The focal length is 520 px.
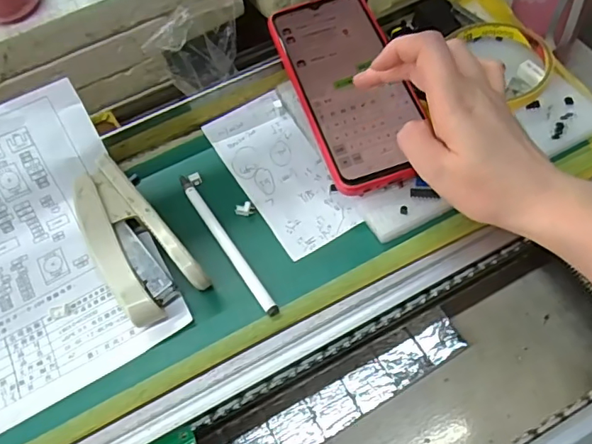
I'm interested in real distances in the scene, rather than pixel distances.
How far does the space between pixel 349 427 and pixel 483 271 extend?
0.504 feet

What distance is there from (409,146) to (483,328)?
20.0 cm

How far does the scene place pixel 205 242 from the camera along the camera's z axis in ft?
1.133

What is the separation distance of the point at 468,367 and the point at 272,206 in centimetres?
20.2

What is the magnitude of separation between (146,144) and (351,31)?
6.86 inches

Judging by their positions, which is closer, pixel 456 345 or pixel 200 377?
pixel 200 377

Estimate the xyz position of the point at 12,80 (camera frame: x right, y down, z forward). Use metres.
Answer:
(-0.246, -0.123, 0.449)

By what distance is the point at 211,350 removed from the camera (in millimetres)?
306

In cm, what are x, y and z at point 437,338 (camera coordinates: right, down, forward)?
(11.2, 9.2, 40.8)

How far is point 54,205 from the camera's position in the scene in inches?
14.42

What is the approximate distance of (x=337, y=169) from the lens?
13.35 inches

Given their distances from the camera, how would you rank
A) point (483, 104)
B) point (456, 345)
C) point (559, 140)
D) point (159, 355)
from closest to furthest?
point (483, 104)
point (159, 355)
point (559, 140)
point (456, 345)

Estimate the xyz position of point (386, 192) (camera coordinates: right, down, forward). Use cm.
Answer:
(6.1, -2.0, 34.7)

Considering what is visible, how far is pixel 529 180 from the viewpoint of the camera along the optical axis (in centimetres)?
27.1

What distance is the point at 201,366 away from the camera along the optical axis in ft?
0.990

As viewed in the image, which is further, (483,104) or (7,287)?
(7,287)

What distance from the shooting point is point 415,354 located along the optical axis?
40.6cm

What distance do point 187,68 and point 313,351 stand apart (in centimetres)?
29.7

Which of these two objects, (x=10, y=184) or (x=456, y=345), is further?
(x=456, y=345)

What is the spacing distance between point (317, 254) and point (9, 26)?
1.044ft

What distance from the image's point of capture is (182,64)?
0.477 meters

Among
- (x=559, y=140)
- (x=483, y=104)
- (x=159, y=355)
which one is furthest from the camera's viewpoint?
(x=559, y=140)

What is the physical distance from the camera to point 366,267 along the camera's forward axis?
0.326m
